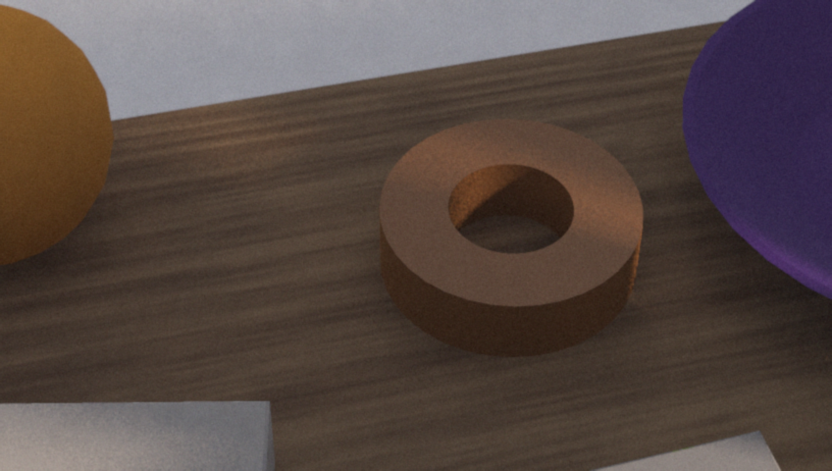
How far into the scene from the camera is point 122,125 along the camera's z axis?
0.501 m

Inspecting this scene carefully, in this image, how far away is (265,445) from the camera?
0.394 meters

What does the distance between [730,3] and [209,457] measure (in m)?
1.376

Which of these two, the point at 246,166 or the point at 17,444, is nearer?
the point at 17,444

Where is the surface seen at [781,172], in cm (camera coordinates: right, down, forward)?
(9.8, -1.7, 48.0)

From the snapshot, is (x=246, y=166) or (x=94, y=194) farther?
(x=246, y=166)

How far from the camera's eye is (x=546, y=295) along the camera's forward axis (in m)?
0.431

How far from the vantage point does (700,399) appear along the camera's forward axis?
0.433 meters

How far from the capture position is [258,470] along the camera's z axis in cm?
38.9

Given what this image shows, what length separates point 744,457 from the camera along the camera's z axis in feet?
1.074

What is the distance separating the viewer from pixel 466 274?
436 millimetres

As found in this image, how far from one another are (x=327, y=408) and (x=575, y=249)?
73 mm

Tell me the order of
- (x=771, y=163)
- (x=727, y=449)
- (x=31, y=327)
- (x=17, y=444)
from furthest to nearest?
(x=771, y=163), (x=31, y=327), (x=17, y=444), (x=727, y=449)

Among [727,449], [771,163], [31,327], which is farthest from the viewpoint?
[771,163]

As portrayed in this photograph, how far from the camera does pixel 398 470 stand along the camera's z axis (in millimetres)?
418

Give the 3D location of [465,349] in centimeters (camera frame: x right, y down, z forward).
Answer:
(1.2, 2.8, 44.4)

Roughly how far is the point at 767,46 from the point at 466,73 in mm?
86

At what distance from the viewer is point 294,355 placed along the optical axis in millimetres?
442

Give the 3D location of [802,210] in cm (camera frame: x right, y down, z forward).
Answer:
(10.2, -0.7, 47.2)

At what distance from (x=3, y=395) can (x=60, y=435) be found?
0.145ft

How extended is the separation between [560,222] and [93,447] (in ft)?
0.463

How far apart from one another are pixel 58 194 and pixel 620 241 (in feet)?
0.455
